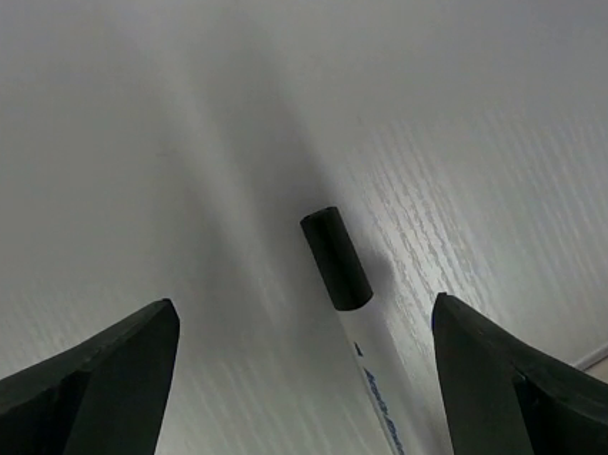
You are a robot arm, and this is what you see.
What depth does the camera see the spot at (284, 230) at (centimetres)?
~17.4 cm
the camera and the spot at (201, 323) more than 30 cm apart?
no
Along the viewing direction, how far away is the spot at (471, 451) (centimetres)?
~10.8 cm
Guess how far the spot at (497, 298) is from the lens. In centimetres, please.
~18.0 cm
Estimate the camera's range to the spot at (203, 250). In centimetres, please.
~17.3 cm
Please report the distance between the lens and the spot at (376, 179). In centimetres, please.
~17.4 cm
Please estimate how far the spot at (203, 250) lies from the spot at (555, 110). In centimetres, please.
~11.9 cm
